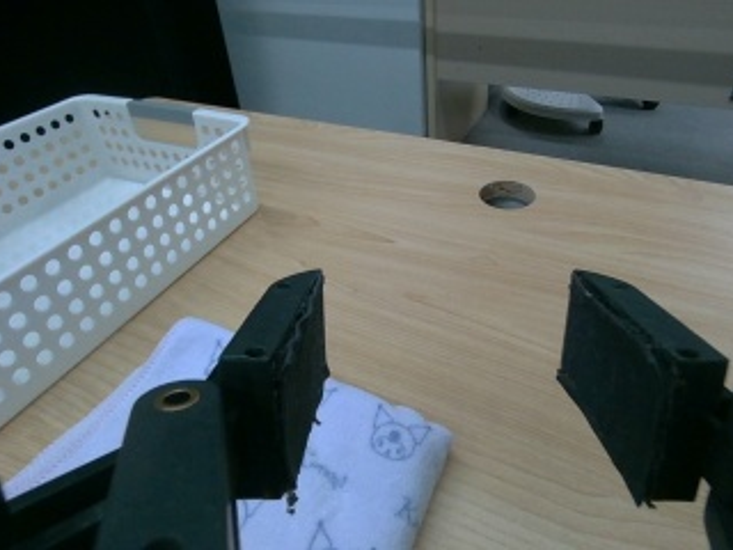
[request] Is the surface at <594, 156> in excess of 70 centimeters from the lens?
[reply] yes
